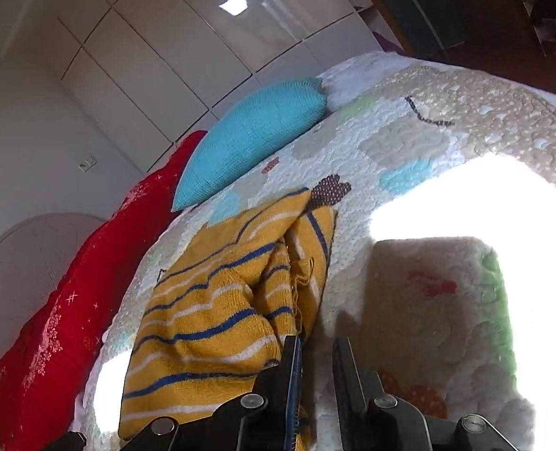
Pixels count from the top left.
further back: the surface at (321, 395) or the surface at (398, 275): surface at (398, 275)
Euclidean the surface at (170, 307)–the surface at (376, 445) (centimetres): 22.0
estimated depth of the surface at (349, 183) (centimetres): 32.0
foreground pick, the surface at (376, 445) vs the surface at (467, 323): surface at (376, 445)
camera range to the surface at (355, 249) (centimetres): 23.1
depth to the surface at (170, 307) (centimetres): 23.9
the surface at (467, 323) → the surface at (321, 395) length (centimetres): 9.7
